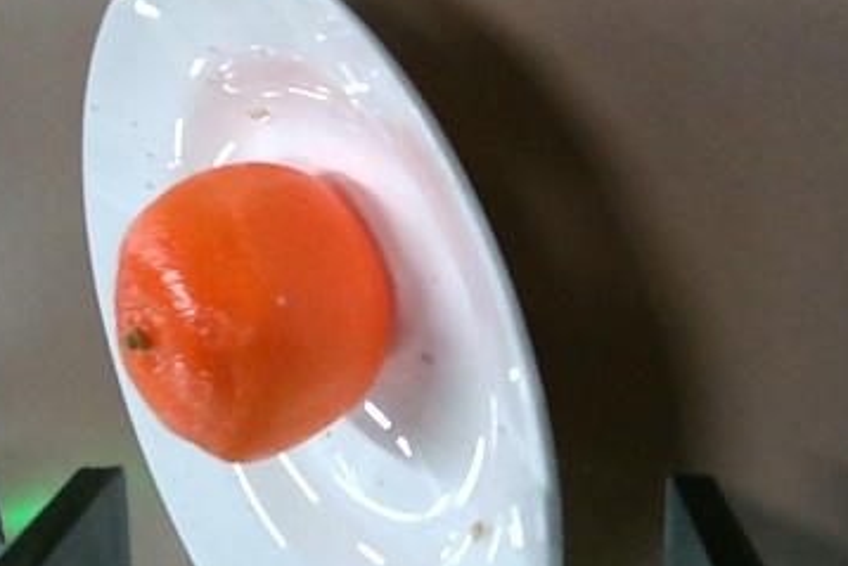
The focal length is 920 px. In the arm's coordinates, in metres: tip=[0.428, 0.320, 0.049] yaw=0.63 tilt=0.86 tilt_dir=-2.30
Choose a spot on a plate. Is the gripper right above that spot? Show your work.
Plate: at (377, 560)
Where the gripper would land: (604, 386)
Offset right in the picture ≈ -0.073 m
Offset up in the picture ≈ -0.084 m
Picture right, in the arm's axes = (cos(yaw), sin(yaw)) = (cos(0.63), sin(0.63)) = (0.808, 0.589)
Picture up, in the arm's axes = (-sin(yaw), cos(yaw)) = (-0.589, 0.808)
Move = offset right * picture right + offset up * picture up = -0.073 * (0.808, 0.589) + (-0.084) * (-0.589, 0.808) = (-0.010, -0.111) m
New position = tip + move = (0.428, 0.320) + (-0.010, -0.111) = (0.418, 0.209) m
Distance to move = sqrt((-0.010)^2 + (-0.111)^2) = 0.111 m
Lined up (within 0.02 m)? 0.111 >= 0.02, so no
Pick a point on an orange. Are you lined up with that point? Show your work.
Orange: at (252, 273)
Where the gripper would land: (604, 386)
Offset right in the picture ≈ -0.069 m
Offset up in the picture ≈ 0.018 m
Picture right, in the arm's axes = (cos(yaw), sin(yaw)) = (cos(0.63), sin(0.63)) = (0.808, 0.589)
Picture up, in the arm's axes = (-sin(yaw), cos(yaw)) = (-0.589, 0.808)
Move = offset right * picture right + offset up * picture up = -0.069 * (0.808, 0.589) + 0.018 * (-0.589, 0.808) = (-0.066, -0.026) m
New position = tip + move = (0.428, 0.320) + (-0.066, -0.026) = (0.362, 0.294) m
Distance to move = sqrt((-0.066)^2 + (-0.026)^2) = 0.071 m
Lined up (within 0.02 m)? 0.071 >= 0.02, so no
